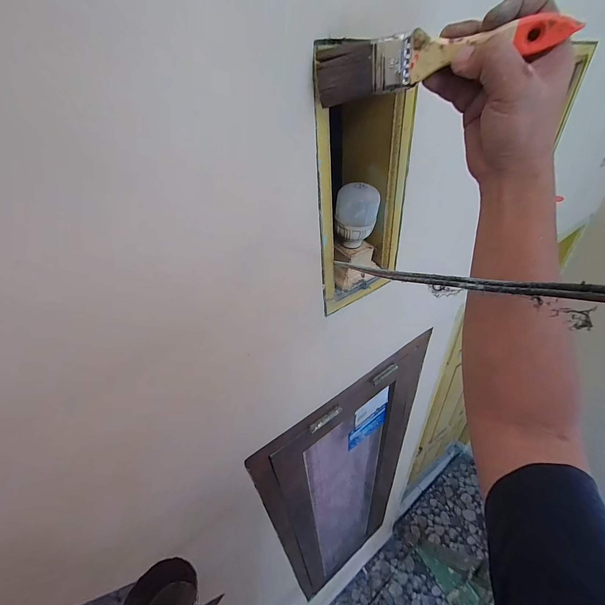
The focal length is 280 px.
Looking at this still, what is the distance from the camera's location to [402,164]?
0.37m

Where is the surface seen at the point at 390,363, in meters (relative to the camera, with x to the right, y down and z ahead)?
(0.198, 0.137, 0.622)

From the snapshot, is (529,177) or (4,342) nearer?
(529,177)

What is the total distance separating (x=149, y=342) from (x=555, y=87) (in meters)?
0.54

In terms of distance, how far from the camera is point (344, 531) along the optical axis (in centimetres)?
179.3

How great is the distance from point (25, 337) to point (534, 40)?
51.5 cm

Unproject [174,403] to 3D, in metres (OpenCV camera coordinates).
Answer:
(-0.228, 0.179, 0.489)

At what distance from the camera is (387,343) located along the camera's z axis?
1.975 ft

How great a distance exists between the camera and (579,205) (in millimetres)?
1014

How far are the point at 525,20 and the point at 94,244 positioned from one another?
0.46m

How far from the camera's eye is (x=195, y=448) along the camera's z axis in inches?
19.96

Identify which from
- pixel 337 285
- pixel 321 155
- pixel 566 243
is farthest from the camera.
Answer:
pixel 566 243

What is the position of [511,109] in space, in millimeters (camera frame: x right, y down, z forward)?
(148, -137, 196)

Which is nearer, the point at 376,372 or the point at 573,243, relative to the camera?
the point at 376,372

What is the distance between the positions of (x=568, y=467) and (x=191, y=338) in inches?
20.05

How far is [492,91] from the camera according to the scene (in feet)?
0.65

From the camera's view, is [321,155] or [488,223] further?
[321,155]

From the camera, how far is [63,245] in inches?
12.11

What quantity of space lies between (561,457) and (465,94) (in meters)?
0.30

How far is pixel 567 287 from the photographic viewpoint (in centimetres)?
15.7

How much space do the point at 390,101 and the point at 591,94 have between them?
1.16 meters

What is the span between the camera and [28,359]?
29.4cm

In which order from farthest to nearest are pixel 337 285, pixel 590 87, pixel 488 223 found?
pixel 590 87 → pixel 337 285 → pixel 488 223
